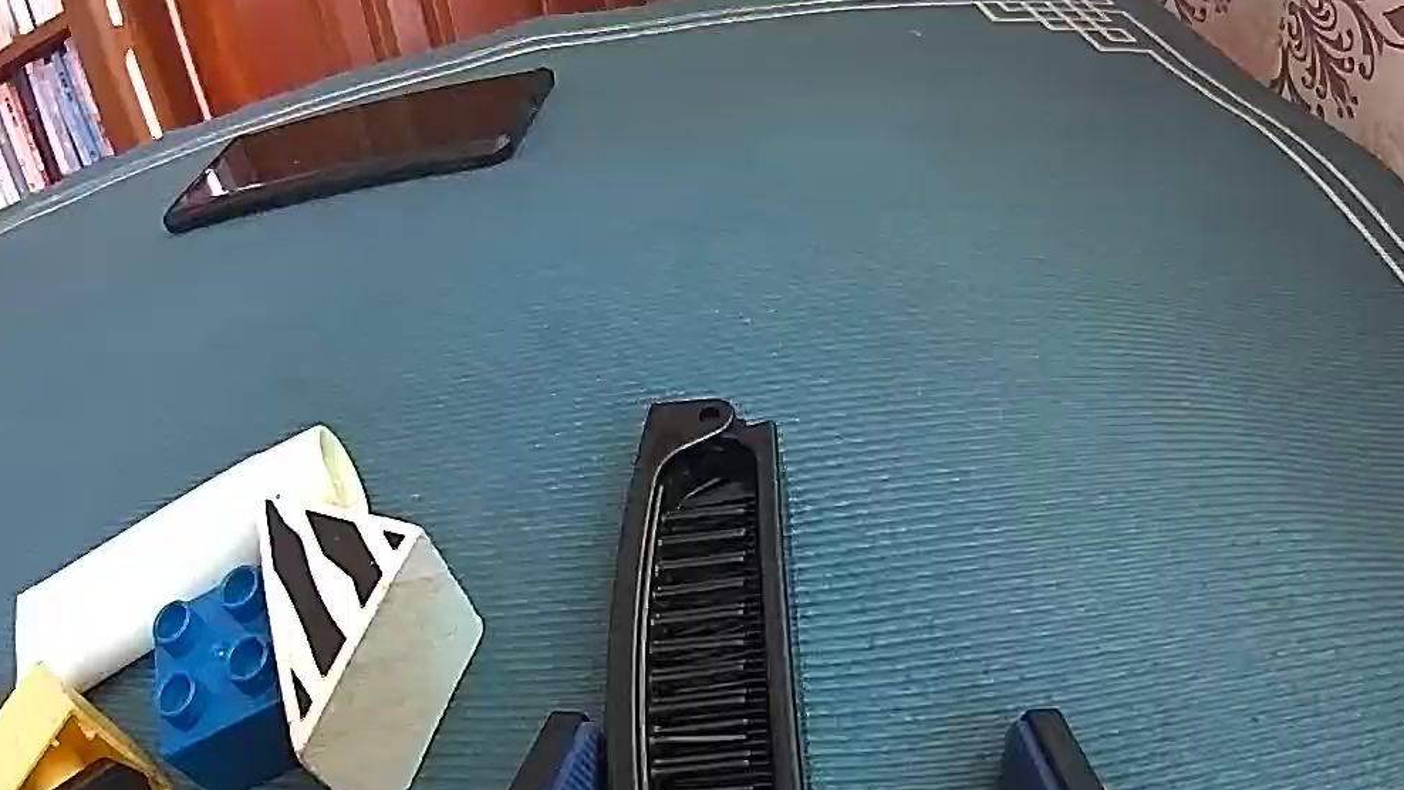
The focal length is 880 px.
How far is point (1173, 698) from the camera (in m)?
0.129
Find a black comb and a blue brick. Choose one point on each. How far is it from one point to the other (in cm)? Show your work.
Black comb: pixel (705, 759), depth ≈ 11.8 cm
Blue brick: pixel (223, 733), depth ≈ 11.8 cm
Gap in the image plane ≈ 8.1 cm
Depth gap = 11.8 − 11.8 = 0.0 cm
Straight-line distance = √(gap in the image plane² + depth gap²) = √(8.1² + 0.0²) = 8.1 cm
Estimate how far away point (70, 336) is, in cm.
24.4
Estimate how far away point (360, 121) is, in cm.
30.6
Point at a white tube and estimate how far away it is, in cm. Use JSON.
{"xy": [88, 618], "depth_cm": 13.8}
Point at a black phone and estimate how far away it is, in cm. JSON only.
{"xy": [459, 124], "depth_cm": 28.9}
